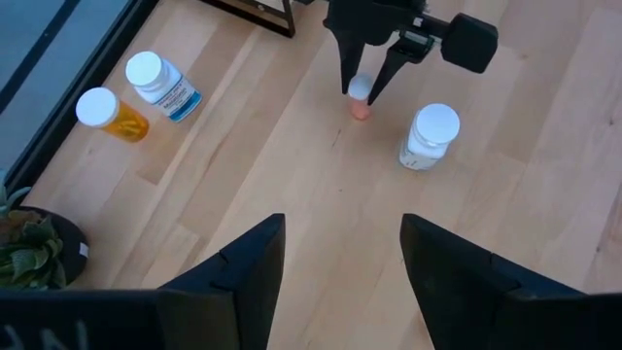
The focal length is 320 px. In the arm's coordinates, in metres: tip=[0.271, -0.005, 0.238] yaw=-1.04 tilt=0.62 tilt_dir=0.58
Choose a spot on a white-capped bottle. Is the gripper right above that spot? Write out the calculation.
White-capped bottle: pixel (434, 127)
Going straight down, the gripper lands at: (332, 256)
Offset right in the image ≈ 0.093 m
Offset up in the image ≈ 0.110 m
Image right, in the arm's axes = (cos(yaw), sin(yaw)) = (cos(-1.04), sin(-1.04)) = (0.506, -0.862)
Image up, in the arm's axes = (-sin(yaw), cos(yaw)) = (0.862, 0.506)
Move = offset right × image right + offset up × image up = 0.093 × (0.506, -0.862) + 0.110 × (0.862, 0.506) = (0.142, -0.025) m
Goal = tip + move = (0.271, -0.005) + (0.142, -0.025) = (0.413, -0.030) m
Length of the move = √(0.142² + (-0.025)²) = 0.144 m
Lined up (within 0.02 m)? 0.144 ≥ 0.02, so no
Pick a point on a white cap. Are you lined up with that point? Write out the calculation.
White cap: pixel (98, 102)
Going straight down, the gripper lands at: (332, 256)
Offset right in the image ≈ -0.251 m
Offset up in the image ≈ 0.158 m
Image right, in the arm's axes = (cos(yaw), sin(yaw)) = (cos(-1.04), sin(-1.04)) = (0.506, -0.862)
Image up, in the arm's axes = (-sin(yaw), cos(yaw)) = (0.862, 0.506)
Move = offset right × image right + offset up × image up = -0.251 × (0.506, -0.862) + 0.158 × (0.862, 0.506) = (0.009, 0.296) m
Goal = tip + move = (0.271, -0.005) + (0.009, 0.296) = (0.280, 0.291) m
Length of the move = √(0.009² + 0.296²) = 0.296 m
Lined up (within 0.02 m)? 0.296 ≥ 0.02, so no
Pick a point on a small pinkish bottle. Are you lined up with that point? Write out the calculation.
Small pinkish bottle: pixel (362, 83)
Going straight down, the gripper lands at: (332, 256)
Offset right in the image ≈ 0.032 m
Offset up in the image ≈ 0.170 m
Image right, in the arm's axes = (cos(yaw), sin(yaw)) = (cos(-1.04), sin(-1.04)) = (0.506, -0.862)
Image up, in the arm's axes = (-sin(yaw), cos(yaw)) = (0.862, 0.506)
Move = offset right × image right + offset up × image up = 0.032 × (0.506, -0.862) + 0.170 × (0.862, 0.506) = (0.163, 0.058) m
Goal = tip + move = (0.271, -0.005) + (0.163, 0.058) = (0.434, 0.053) m
Length of the move = √(0.163² + 0.058²) = 0.173 m
Lined up (within 0.02 m)? 0.173 ≥ 0.02, so no
